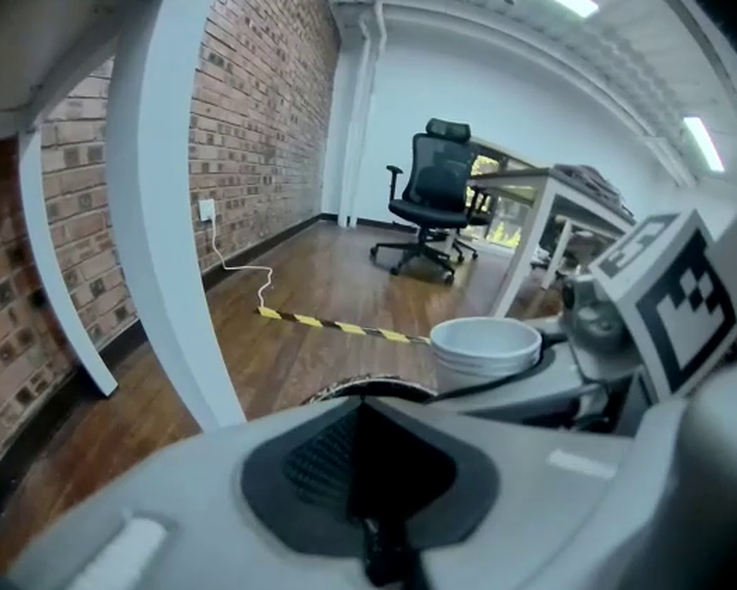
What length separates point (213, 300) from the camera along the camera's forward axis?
2.501 feet

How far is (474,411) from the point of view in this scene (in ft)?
0.264

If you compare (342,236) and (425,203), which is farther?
(342,236)

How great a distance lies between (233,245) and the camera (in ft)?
3.148

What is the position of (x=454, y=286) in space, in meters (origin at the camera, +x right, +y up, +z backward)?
(0.569, 0.055, -1.348)

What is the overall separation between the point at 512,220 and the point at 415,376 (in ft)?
10.181

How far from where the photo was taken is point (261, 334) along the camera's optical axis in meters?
0.670

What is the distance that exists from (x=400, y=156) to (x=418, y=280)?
65.31 inches

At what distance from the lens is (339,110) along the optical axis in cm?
192.4

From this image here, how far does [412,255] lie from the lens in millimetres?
1443

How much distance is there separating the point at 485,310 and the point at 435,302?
1.043 feet

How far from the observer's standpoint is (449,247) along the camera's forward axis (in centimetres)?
184.0

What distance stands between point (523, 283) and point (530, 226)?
4.268 feet

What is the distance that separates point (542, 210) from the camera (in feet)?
2.083

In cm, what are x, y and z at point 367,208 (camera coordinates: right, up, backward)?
(-0.1, 103.4, -239.6)

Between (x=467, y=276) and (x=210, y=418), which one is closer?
(x=210, y=418)

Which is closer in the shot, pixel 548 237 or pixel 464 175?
pixel 464 175

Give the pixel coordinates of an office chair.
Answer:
[435, 206]

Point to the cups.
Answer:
(486, 349)
